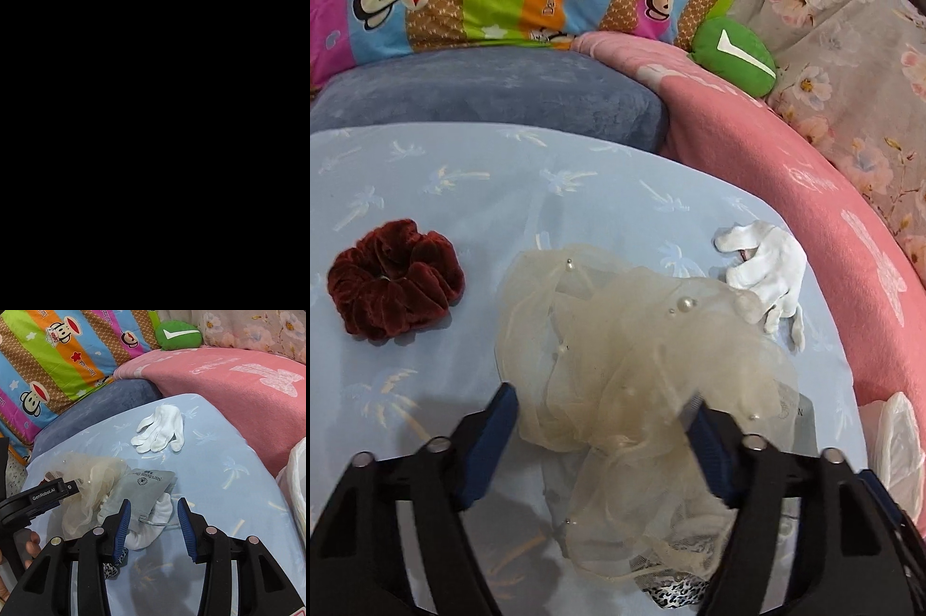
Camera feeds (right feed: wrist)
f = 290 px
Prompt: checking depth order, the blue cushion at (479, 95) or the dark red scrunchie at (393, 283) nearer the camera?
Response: Closer: the dark red scrunchie

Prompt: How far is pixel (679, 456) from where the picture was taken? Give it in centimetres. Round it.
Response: Approximately 10 cm.

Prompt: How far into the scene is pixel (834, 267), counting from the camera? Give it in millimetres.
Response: About 333 mm from the camera.

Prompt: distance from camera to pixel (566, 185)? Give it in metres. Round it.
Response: 0.21 m, roughly.

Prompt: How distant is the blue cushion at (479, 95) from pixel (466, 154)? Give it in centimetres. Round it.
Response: They're about 22 cm apart.

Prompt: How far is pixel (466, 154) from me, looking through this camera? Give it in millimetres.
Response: Depth: 202 mm.

